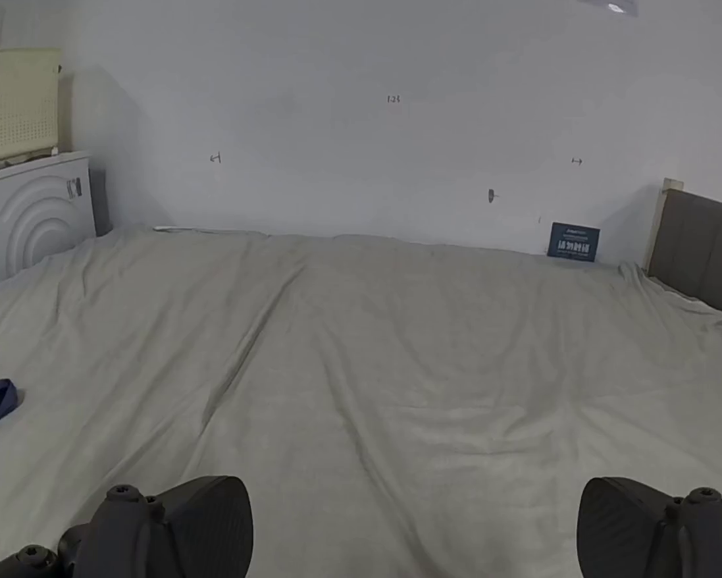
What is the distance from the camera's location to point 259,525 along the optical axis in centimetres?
29.7

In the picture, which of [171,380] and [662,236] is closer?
[171,380]

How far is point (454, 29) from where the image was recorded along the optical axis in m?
0.971

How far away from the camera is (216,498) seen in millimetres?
88

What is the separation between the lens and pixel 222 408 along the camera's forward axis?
43.8 cm

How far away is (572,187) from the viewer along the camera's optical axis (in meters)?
1.066

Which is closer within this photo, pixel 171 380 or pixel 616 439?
pixel 616 439

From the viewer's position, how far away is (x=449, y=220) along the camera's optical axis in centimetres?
119.7

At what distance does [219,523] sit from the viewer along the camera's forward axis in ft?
0.278

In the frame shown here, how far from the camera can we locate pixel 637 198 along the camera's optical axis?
1016 mm

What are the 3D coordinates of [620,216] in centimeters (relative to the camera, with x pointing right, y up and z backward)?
(87.3, 26.3, -105.4)

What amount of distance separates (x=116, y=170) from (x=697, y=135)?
229.6 centimetres

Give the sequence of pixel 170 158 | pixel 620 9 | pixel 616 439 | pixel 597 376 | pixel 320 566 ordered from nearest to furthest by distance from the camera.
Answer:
1. pixel 320 566
2. pixel 616 439
3. pixel 597 376
4. pixel 620 9
5. pixel 170 158

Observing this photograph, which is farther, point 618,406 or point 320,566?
point 618,406

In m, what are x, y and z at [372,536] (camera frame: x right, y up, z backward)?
(0.004, -0.221, -0.288)

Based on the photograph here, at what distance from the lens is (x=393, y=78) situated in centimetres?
106.9

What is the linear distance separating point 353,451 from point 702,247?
0.995 metres

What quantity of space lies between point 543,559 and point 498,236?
1.067 metres

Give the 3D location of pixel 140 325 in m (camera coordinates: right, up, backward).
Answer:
(-0.408, -0.061, -0.618)

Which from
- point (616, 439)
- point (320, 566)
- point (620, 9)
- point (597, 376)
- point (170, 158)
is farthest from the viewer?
point (170, 158)

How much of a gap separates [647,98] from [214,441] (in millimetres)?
1458

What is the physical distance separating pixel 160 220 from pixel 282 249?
74.0 cm

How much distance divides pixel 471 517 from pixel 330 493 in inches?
5.54
